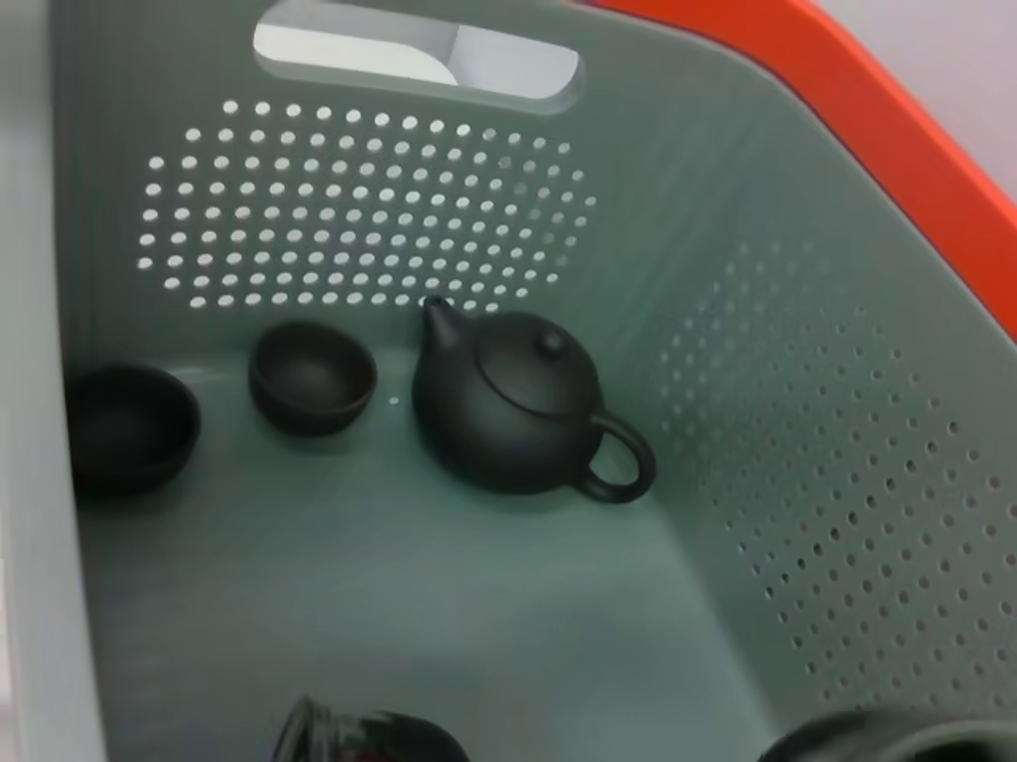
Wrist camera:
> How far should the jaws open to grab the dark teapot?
82 millimetres.
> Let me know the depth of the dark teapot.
370 millimetres.
